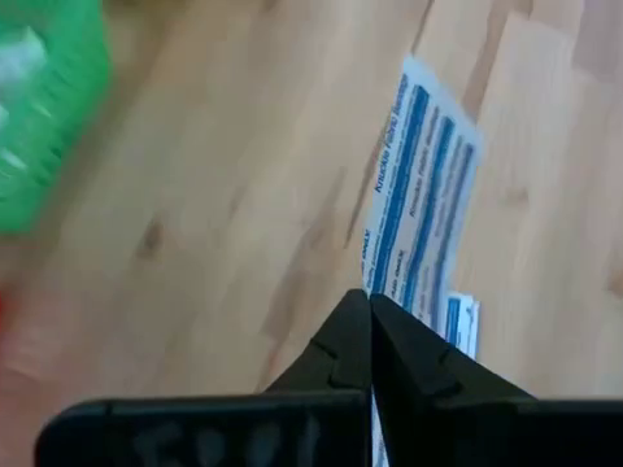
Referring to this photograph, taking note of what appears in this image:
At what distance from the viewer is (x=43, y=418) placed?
171mm

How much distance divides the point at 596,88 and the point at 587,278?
112 millimetres

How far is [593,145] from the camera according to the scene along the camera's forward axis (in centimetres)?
22.3

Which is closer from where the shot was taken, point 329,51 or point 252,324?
point 252,324

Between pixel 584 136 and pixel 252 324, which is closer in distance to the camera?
pixel 252 324

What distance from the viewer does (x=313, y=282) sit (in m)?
0.193

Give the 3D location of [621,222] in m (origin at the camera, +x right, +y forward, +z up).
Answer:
(0.164, 0.213, 0.006)

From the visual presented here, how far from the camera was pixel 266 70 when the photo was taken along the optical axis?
217 mm

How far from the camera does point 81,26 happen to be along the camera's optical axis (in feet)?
0.513

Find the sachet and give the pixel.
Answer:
(419,209)

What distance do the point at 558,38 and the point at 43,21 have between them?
26.9 cm

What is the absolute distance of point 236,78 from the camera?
0.214m

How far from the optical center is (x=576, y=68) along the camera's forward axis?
0.234 m

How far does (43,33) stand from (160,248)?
0.372 feet

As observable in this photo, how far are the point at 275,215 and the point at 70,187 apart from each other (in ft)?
0.303

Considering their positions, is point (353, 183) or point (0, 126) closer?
point (0, 126)

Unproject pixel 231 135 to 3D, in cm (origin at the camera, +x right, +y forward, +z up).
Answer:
(-3.8, 20.7, 4.7)

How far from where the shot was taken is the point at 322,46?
22.3 cm
